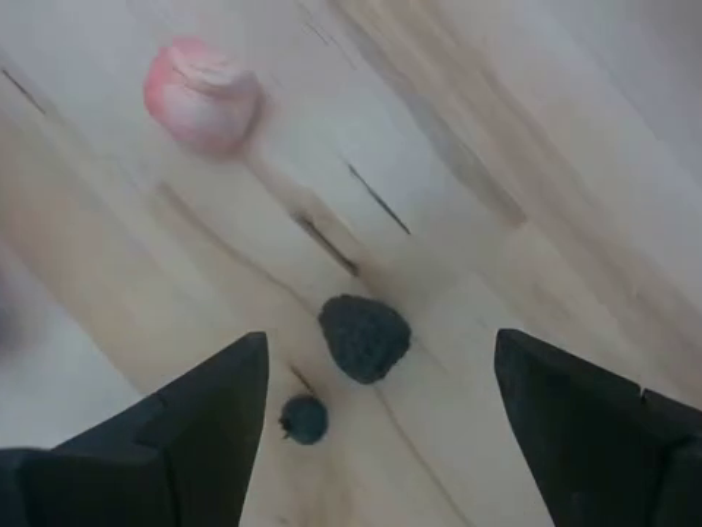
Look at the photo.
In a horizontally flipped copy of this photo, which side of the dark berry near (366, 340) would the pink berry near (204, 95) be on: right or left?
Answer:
right
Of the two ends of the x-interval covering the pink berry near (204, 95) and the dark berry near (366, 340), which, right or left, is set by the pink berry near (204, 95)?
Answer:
left
